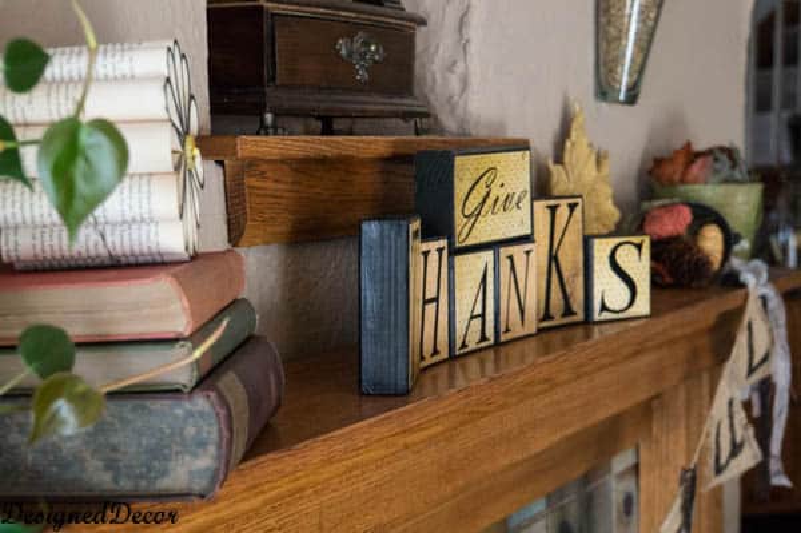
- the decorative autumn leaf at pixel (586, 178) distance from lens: 5.3 ft.
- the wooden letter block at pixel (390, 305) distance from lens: 3.8 ft.
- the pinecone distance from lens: 5.4 ft.
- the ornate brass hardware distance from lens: 4.5 ft.
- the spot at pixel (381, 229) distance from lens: 3.8 ft.
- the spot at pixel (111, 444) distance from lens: 3.0 ft.
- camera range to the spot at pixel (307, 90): 4.3 ft.
